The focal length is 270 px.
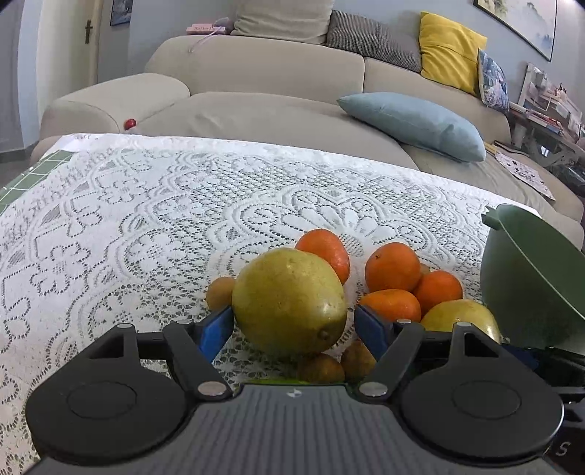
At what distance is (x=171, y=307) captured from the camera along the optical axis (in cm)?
17.3

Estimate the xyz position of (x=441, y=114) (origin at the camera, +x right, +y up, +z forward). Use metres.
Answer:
(0.424, 0.355, 0.644)

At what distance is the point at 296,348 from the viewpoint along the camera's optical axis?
127 mm

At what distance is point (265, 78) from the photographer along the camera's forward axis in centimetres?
100.7

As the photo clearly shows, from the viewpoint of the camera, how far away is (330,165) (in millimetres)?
430

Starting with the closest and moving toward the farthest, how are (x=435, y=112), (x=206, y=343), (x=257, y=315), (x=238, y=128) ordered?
(x=206, y=343), (x=257, y=315), (x=238, y=128), (x=435, y=112)

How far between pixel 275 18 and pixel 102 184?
1129 mm

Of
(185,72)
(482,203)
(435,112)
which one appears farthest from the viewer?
(185,72)

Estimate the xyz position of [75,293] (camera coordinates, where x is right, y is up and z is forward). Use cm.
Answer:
(-16.7, -4.2, 15.9)

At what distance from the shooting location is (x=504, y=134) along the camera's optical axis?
1152 millimetres

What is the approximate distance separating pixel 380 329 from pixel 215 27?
1.399 metres

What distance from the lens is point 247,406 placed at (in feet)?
0.166

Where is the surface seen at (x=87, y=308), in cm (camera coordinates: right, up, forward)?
(-14.9, -5.0, 15.4)

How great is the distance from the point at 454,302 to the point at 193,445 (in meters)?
0.156

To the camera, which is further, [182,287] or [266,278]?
[182,287]

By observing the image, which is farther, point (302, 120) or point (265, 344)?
point (302, 120)

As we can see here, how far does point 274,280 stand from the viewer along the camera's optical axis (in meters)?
0.128

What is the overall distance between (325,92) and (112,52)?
2225 mm

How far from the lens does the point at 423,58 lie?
103.5 centimetres

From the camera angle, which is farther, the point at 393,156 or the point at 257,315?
the point at 393,156

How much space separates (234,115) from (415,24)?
120.5 centimetres

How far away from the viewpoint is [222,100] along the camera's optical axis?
29.52 inches

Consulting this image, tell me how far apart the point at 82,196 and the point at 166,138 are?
229mm
